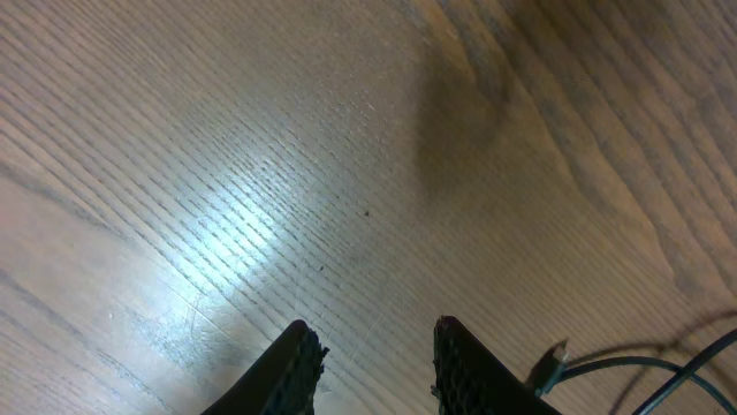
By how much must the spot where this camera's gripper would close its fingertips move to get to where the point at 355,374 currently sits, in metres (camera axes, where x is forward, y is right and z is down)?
(0.126, -0.008, 0.065)

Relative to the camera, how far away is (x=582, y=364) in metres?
0.222

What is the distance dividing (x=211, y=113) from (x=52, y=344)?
0.167 meters

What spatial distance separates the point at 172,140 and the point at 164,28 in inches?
2.05

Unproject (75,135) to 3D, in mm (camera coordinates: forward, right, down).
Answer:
(186, -148, -36)

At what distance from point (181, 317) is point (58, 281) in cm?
6.9

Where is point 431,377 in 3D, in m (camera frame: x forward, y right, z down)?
(0.223, 0.036, 0.101)

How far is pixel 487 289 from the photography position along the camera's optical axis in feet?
0.688

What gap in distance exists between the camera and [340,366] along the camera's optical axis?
22.0 cm

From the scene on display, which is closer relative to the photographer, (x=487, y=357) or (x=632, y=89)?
(x=487, y=357)

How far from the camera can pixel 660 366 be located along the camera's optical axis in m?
0.223

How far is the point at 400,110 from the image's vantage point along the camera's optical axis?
0.607 feet

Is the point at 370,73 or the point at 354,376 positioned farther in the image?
the point at 354,376

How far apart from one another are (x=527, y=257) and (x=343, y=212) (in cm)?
10.4

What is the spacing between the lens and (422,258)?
20.4 cm

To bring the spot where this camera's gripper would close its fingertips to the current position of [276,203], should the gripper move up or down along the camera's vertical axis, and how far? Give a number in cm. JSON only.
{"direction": "up", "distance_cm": 3.6}

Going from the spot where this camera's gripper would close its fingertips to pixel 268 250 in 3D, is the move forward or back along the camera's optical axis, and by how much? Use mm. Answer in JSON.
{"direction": "forward", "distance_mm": 107}

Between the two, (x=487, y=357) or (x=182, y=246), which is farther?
(x=182, y=246)

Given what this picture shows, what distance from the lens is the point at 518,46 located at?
0.586 ft

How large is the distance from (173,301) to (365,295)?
108 millimetres

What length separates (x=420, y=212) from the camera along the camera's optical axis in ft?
0.650

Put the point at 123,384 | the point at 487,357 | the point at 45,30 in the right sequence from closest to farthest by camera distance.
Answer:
the point at 487,357 → the point at 45,30 → the point at 123,384

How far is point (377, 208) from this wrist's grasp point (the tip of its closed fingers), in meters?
0.107

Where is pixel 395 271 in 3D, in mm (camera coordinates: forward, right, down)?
(206, 13, 35)

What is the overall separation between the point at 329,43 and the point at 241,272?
0.419 feet

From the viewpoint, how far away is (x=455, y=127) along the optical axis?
0.187m

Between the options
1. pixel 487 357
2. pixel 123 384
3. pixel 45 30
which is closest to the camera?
pixel 487 357
